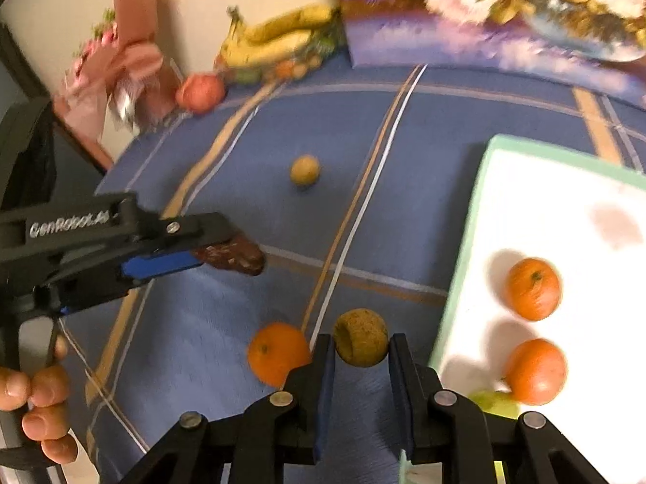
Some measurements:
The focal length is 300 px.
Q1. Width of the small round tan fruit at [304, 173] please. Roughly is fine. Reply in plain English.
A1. The physical width of the small round tan fruit at [304, 173] comes out to 3 cm.

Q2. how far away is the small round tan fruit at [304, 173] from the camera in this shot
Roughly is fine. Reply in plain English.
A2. From the viewpoint of this photo, the small round tan fruit at [304, 173] is 24 cm away.

